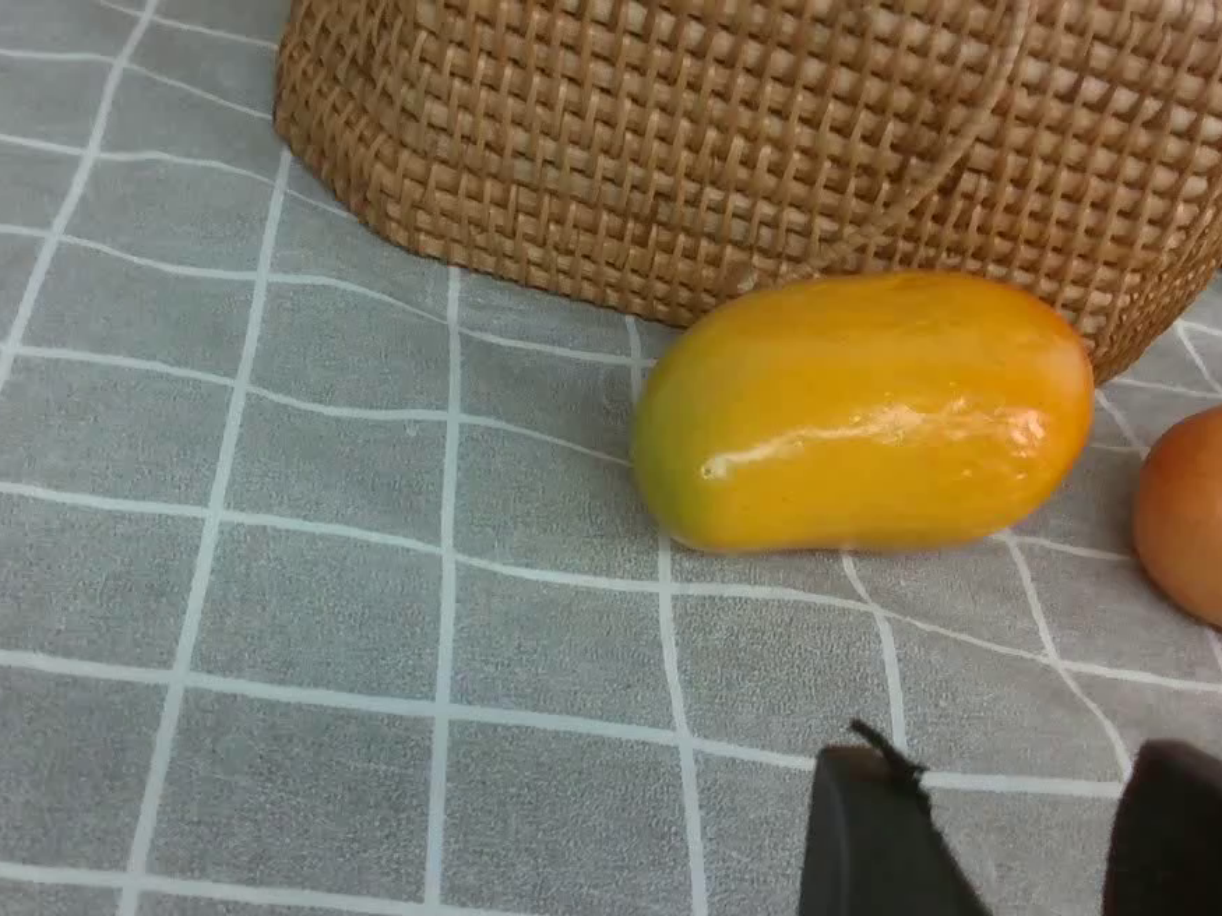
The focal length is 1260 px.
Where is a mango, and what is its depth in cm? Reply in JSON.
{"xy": [862, 411], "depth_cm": 25.4}
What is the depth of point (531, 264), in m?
0.321
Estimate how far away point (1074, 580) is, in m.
0.322
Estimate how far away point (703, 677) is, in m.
0.263
